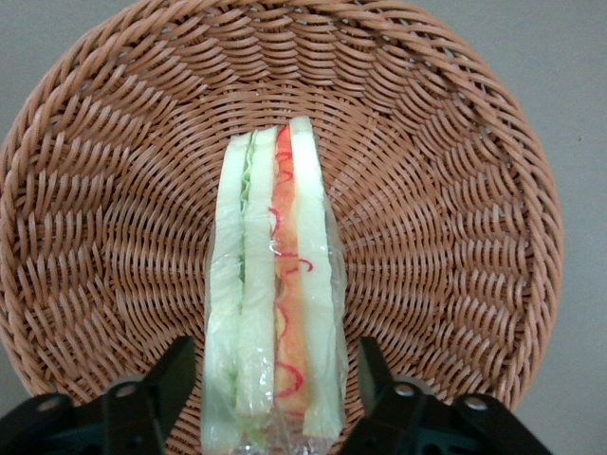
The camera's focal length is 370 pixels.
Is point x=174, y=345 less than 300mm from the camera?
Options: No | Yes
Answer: Yes
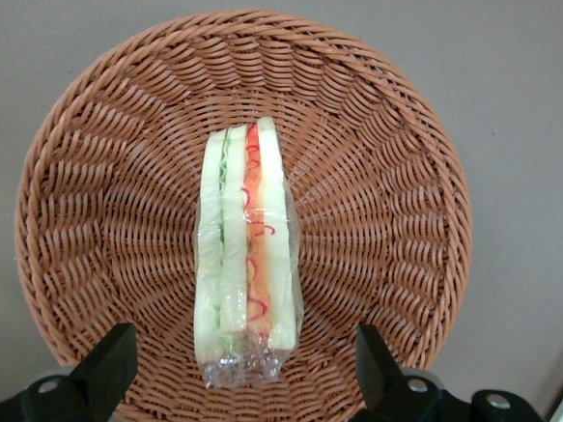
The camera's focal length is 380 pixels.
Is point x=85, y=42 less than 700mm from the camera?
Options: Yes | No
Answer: Yes
